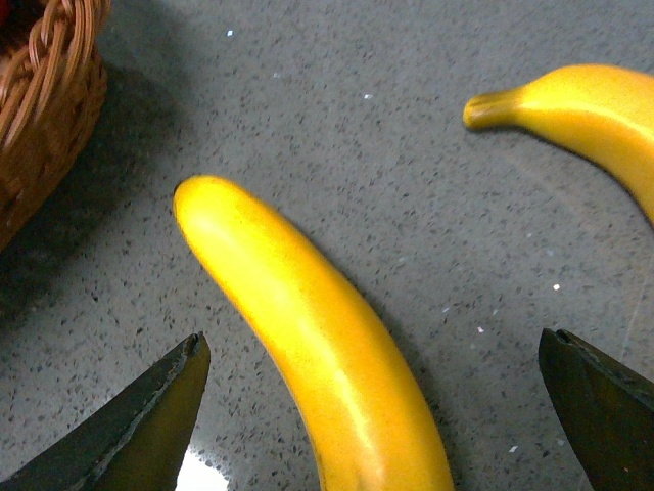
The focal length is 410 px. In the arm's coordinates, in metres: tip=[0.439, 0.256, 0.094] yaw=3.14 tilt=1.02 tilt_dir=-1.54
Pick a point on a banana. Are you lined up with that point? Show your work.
Banana: at (364, 409)
Going straight down, the gripper lands at: (358, 362)
Error right in the image ≈ 0.001 m
Error up in the image ≈ -0.013 m
Image right, in the arm's axes = (cos(yaw), sin(yaw)) = (cos(3.14), sin(3.14)) = (-1.000, 0.002)
Image up, in the arm's axes = (-sin(yaw), cos(yaw)) = (-0.002, -1.000)
Move = error right × image right + error up × image up = 0.001 × (-1.000, 0.002) + (-0.013) × (-0.002, -1.000) = (-0.001, 0.013) m
Goal = tip + move = (0.439, 0.256) + (-0.001, 0.013) = (0.438, 0.269) m
Distance to move = √((-0.001)² + 0.013²) = 0.013 m
Lined up (within 0.02 m)? 0.013 < 0.02, so yes
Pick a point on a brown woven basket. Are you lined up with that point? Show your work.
Brown woven basket: at (53, 76)
Going straight down, the gripper lands at: (358, 362)
Error right in the image ≈ -0.104 m
Error up in the image ≈ 0.092 m
Image right, in the arm's axes = (cos(yaw), sin(yaw)) = (cos(3.14), sin(3.14)) = (-1.000, 0.002)
Image up, in the arm's axes = (-sin(yaw), cos(yaw)) = (-0.002, -1.000)
Move = error right × image right + error up × image up = -0.104 × (-1.000, 0.002) + 0.092 × (-0.002, -1.000) = (0.104, -0.092) m
Goal = tip + move = (0.439, 0.256) + (0.104, -0.092) = (0.543, 0.164) m
Distance to move = √(0.104² + (-0.092)²) = 0.139 m
Lined up (within 0.02 m)? 0.139 ≥ 0.02, so no
